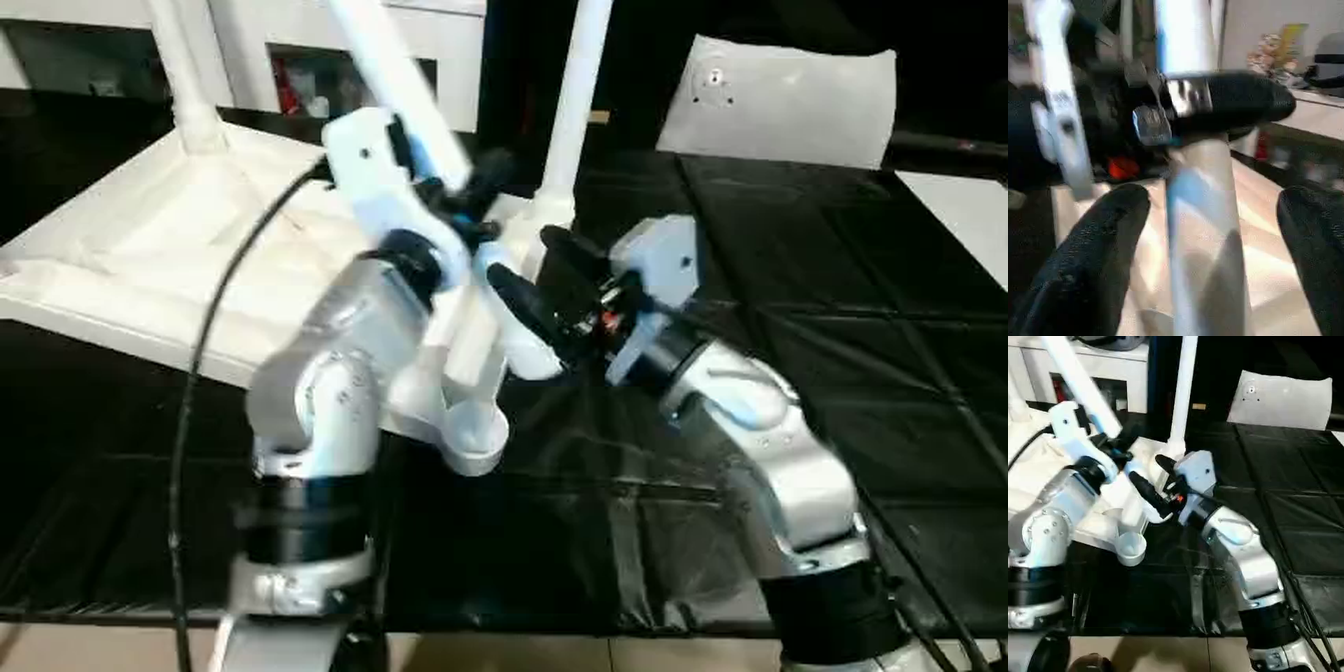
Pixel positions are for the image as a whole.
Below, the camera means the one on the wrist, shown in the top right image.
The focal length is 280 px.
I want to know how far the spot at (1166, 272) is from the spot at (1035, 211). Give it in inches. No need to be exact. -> 9 inches
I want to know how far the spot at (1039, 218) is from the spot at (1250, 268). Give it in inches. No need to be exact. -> 11 inches
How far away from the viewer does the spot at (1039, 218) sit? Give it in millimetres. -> 378 millimetres
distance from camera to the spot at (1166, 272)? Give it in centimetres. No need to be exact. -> 27 centimetres
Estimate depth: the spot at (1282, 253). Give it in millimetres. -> 322 millimetres
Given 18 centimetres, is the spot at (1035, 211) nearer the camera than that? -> No
